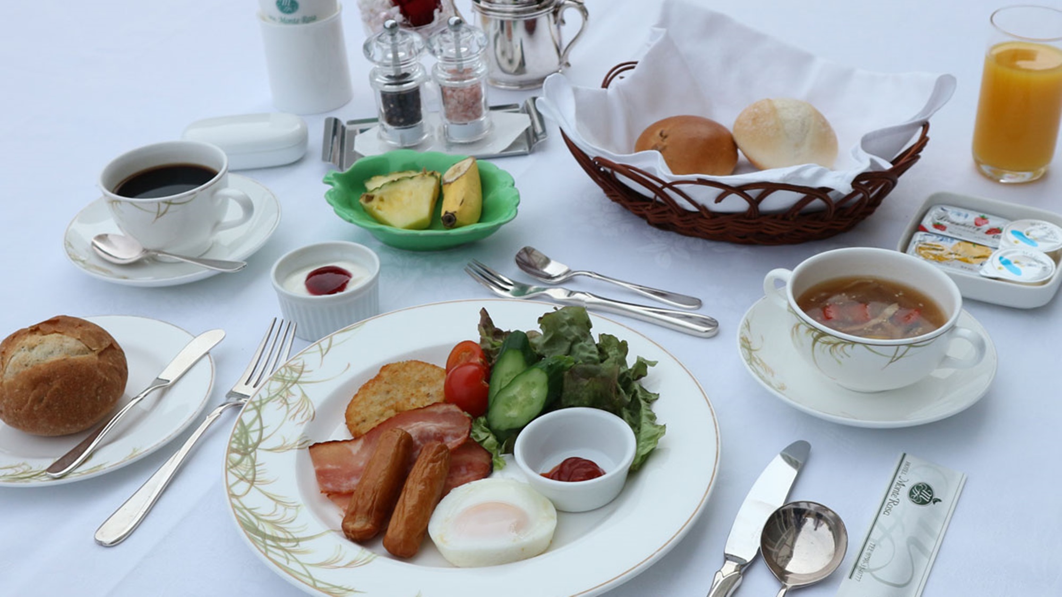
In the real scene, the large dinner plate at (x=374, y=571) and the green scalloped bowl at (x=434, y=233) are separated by 30.7 cm, point to point.
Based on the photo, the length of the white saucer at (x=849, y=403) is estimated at 14.5 cm.
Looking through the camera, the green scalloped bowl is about 100.3 cm away.
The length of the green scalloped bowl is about 13.8 cm.
